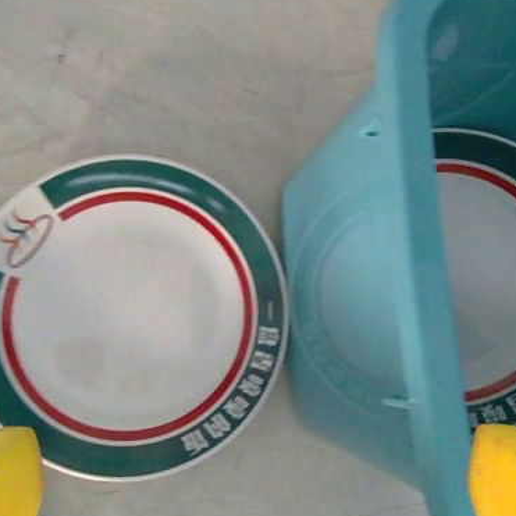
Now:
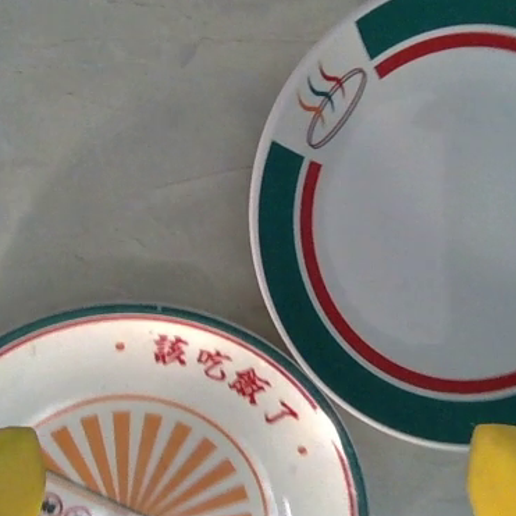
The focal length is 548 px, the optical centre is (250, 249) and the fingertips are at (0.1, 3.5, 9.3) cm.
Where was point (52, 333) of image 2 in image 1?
out of view
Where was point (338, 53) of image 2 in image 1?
[29, 204]
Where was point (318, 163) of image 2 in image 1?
[16, 277]
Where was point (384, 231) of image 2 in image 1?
[66, 325]
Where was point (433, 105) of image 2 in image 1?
[104, 238]
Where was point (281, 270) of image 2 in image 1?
out of view
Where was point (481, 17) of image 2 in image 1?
[136, 183]
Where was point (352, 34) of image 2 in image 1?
[38, 193]
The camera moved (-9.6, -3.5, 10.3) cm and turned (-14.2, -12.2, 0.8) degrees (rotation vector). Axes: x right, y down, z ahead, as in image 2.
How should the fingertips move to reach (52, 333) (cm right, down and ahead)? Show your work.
In image 1: out of view, so can't triangulate
Estimated depth ~ 19.4 cm
Right of the camera = (x - centre x) * depth / focal length = (52 - 250) * 19.4 / 548 = -7.0 cm
Down from the camera = (y - centre y) * depth / focal length = (333 - 249) * 19.4 / 548 = 3.0 cm
From the fingertips = (right, down, depth) - fingertips = (-7.0, 3.0, 19.4) - (0.1, 3.5, 9.3) = (-7.1, -0.5, 10.1) cm
Would the fingertips close on that exact spot? no
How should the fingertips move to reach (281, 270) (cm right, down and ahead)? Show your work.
In image 1: out of view, so can't triangulate
Estimated depth ~ 20.5 cm
Right of the camera = (x - centre x) * depth / focal length = (281 - 250) * 20.5 / 548 = 1.2 cm
Down from the camera = (y - centre y) * depth / focal length = (270 - 249) * 20.5 / 548 = 0.8 cm
From the fingertips = (right, down, depth) - fingertips = (1.2, 0.8, 20.5) - (0.1, 3.5, 9.3) = (1.1, -2.7, 11.2) cm
Would the fingertips close on that exact spot? no
